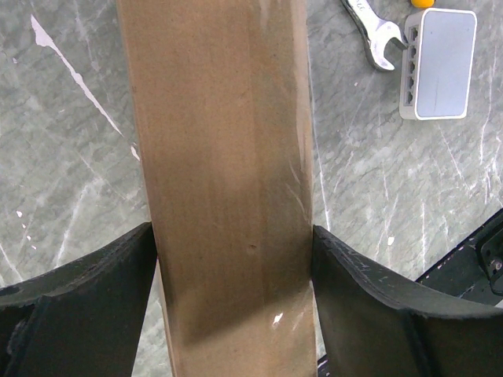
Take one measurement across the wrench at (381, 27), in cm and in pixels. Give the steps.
Real size ≈ 3.4 cm
Edges: (363, 37), (394, 22)
Size in pixels = √((394 - 363)² + (37 - 22)²) = 34 px
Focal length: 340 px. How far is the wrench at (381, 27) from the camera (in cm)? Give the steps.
Distance from the camera = focal length · real size / size in pixels = 340 · 3.4 / 34 = 34.0 cm
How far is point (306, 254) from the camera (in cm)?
13.2
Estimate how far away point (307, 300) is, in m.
0.14
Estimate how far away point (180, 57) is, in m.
0.11
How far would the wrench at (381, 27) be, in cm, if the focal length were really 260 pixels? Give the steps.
Distance from the camera = focal length · real size / size in pixels = 260 · 3.4 / 34 = 26.0 cm
